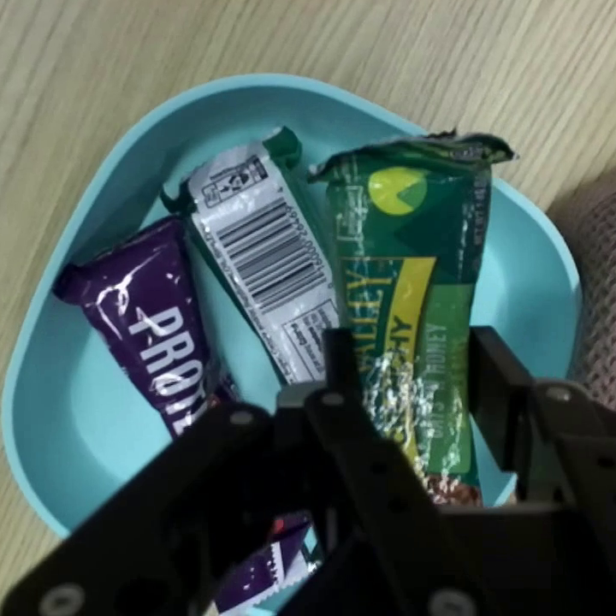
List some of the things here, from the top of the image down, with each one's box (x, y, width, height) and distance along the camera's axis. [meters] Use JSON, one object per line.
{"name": "light blue bowl", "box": [2, 74, 579, 462], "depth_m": 0.238}
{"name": "purple protein bar", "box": [54, 217, 183, 222], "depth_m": 0.200}

